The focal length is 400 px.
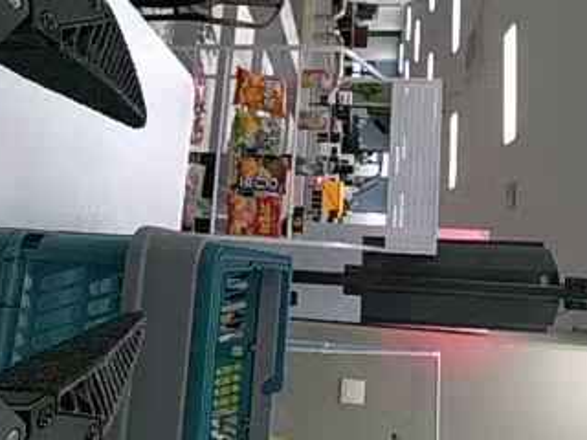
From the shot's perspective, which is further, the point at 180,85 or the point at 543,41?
the point at 543,41

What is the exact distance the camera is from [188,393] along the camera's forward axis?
24.0 centimetres

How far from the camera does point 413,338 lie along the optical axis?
2.127 m

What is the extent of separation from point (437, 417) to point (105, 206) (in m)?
2.065

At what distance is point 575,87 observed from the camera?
3.022 meters

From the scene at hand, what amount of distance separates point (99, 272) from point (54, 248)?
0.109 feet

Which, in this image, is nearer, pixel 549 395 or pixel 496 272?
pixel 496 272

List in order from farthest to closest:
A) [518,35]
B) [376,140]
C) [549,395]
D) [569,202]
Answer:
[376,140]
[518,35]
[569,202]
[549,395]

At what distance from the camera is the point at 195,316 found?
0.802 ft

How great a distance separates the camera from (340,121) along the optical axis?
17.934 ft

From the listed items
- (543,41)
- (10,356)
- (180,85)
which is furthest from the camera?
(543,41)

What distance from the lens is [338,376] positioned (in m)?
2.149

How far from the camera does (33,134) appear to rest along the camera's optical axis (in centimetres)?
44.0

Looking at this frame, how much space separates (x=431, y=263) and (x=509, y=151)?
319.6cm

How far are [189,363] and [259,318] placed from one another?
0.286 metres

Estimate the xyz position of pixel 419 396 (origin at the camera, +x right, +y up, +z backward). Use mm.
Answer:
(661, -930, -2067)

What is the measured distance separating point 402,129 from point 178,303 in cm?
146.7

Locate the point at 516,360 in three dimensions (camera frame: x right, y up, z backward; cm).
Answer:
(115.7, -72.8, -202.6)

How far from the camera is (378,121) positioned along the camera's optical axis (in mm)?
5373

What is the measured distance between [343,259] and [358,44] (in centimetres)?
597.9

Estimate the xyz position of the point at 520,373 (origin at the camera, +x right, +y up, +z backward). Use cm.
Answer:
(117.0, -79.1, -201.5)

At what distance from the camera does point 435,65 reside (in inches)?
262.30

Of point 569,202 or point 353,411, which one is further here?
point 569,202
